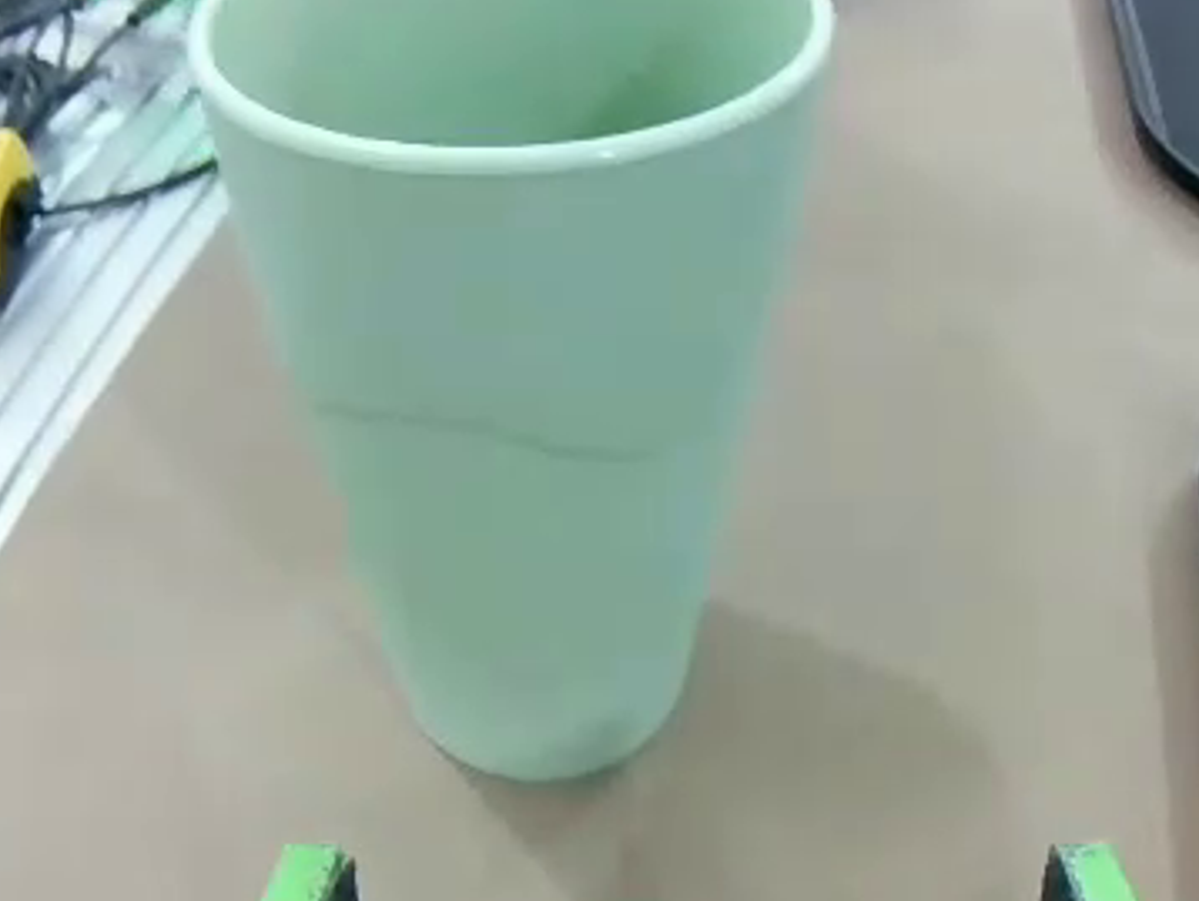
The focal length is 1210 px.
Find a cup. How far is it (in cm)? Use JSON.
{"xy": [517, 333], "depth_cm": 14.4}
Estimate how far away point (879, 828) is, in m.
0.257
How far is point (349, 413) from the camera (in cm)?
16.3
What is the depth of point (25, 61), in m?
0.626
